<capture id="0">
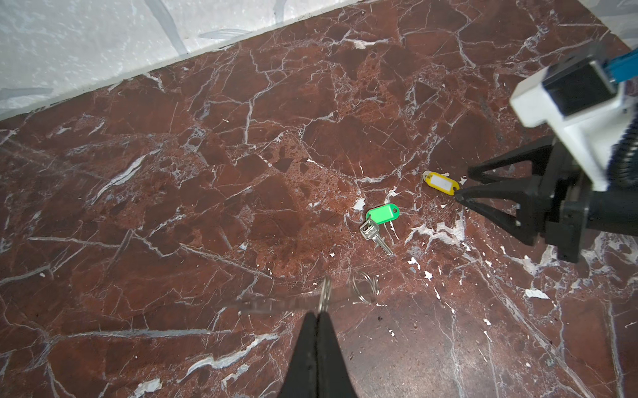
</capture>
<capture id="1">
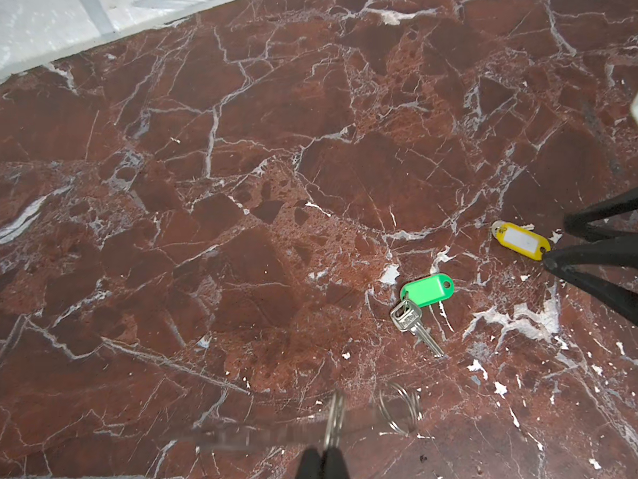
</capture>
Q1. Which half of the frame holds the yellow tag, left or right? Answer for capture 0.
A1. Right.

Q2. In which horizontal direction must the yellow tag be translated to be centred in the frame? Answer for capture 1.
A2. Left.

